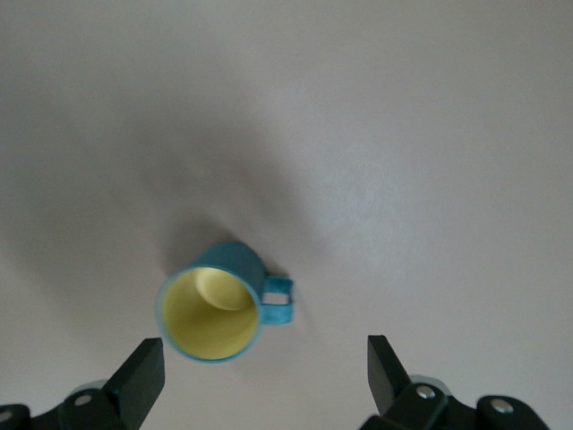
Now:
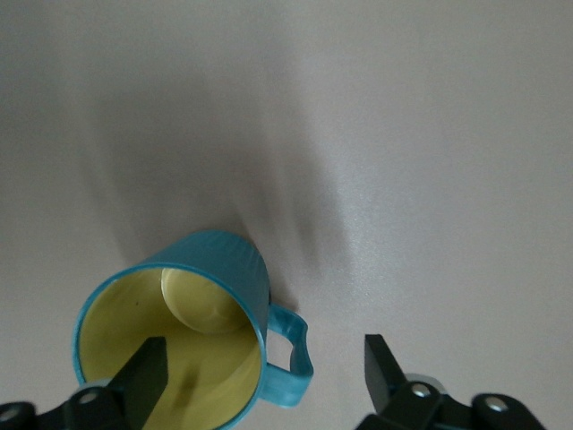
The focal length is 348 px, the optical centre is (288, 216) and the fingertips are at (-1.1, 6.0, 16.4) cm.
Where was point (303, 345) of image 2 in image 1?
[290, 292]
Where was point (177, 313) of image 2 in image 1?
[211, 300]
